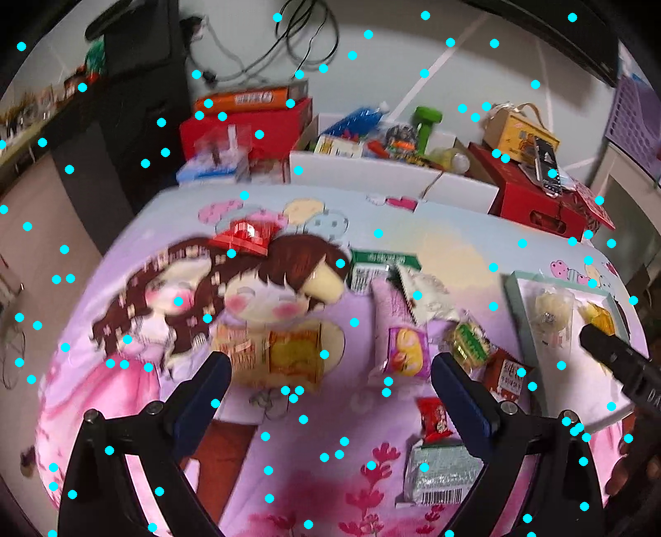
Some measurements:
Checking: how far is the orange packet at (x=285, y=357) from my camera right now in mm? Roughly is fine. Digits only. 191
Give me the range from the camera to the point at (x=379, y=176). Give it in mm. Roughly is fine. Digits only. 420
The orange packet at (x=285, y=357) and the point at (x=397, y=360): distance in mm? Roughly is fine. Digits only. 88
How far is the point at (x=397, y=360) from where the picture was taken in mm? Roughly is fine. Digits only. 191
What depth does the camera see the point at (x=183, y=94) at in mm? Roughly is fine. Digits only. 447
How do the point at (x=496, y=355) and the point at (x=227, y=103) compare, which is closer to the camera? point at (x=496, y=355)
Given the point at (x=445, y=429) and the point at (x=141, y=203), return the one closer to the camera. point at (x=445, y=429)
